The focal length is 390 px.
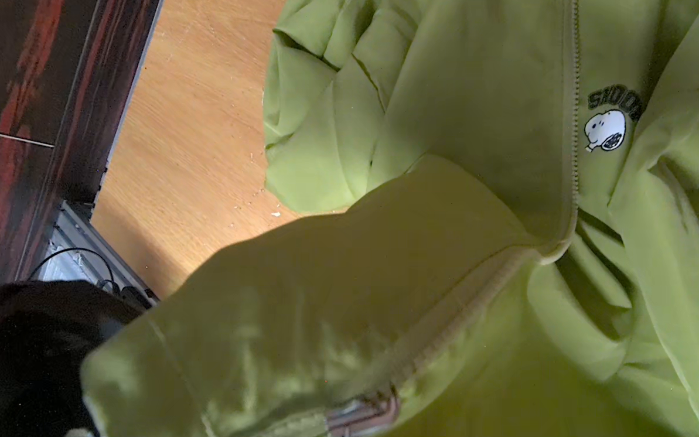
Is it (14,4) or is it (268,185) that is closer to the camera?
(268,185)

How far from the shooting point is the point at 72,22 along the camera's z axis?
21.47 inches

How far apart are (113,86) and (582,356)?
69.8 cm

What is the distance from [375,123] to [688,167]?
0.199 metres

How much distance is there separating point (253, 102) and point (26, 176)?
1.294 feet

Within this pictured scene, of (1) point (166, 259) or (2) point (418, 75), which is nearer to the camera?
(2) point (418, 75)

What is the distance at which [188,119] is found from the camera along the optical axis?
0.510m

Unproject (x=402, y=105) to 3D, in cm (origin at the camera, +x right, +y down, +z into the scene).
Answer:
(4.0, -7.9, 30.1)

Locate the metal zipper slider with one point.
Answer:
[364,415]

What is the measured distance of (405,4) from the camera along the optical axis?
0.326 metres

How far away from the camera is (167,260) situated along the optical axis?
0.513 meters

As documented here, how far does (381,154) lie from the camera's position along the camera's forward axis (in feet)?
1.014

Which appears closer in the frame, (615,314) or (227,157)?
(615,314)

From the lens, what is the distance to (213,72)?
49.4 centimetres

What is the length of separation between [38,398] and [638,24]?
1.167 ft

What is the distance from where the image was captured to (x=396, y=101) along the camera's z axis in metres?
0.303

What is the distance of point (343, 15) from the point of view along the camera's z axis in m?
0.335

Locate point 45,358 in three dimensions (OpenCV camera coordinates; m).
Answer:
(-0.091, 0.039, 0.114)

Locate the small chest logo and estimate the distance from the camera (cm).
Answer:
[607,127], 26.2 cm
